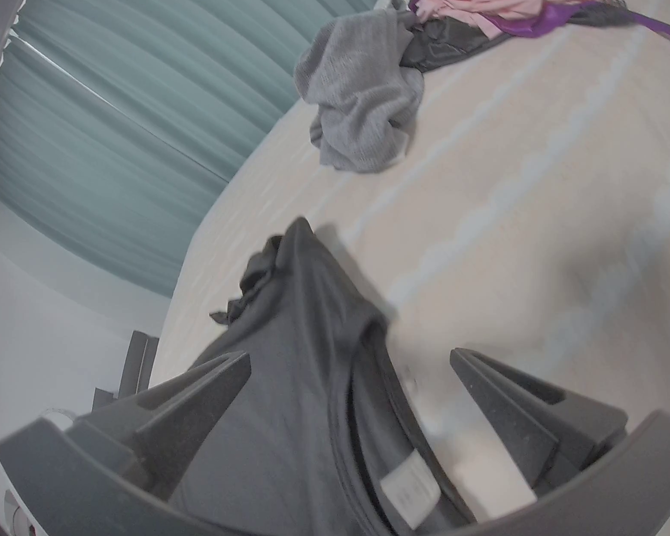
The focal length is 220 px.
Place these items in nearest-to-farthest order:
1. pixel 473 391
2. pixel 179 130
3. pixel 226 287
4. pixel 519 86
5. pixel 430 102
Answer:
pixel 473 391, pixel 519 86, pixel 430 102, pixel 226 287, pixel 179 130

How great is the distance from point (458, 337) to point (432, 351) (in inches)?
0.61

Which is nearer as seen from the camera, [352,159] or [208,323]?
[352,159]

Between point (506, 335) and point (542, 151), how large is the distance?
4.46 inches

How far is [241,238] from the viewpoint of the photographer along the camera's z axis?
41.6 cm

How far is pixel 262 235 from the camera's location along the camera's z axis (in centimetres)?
34.0

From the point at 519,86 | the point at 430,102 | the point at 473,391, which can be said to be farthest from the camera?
the point at 430,102

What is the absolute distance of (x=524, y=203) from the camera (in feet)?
0.314

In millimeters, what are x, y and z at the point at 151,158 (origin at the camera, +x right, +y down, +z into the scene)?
(-1236, -689, 1120)

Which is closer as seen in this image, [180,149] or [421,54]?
[421,54]

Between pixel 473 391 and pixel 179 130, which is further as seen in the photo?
pixel 179 130

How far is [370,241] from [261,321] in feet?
0.419

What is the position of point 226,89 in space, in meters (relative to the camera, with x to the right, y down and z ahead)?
(-0.632, -0.989, 0.954)

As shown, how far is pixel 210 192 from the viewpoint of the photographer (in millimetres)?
1405

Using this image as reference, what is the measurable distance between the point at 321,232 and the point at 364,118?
11.6 centimetres

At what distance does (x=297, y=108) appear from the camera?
0.700m

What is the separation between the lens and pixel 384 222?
168 mm

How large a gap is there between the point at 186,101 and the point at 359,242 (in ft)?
4.909

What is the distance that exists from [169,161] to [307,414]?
169.0 centimetres

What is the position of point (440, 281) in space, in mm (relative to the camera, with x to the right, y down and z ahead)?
(60, 9, 119)

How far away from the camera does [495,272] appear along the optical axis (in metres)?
0.099

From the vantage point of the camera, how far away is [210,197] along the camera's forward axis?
1.437 metres

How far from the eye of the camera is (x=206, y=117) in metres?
1.038
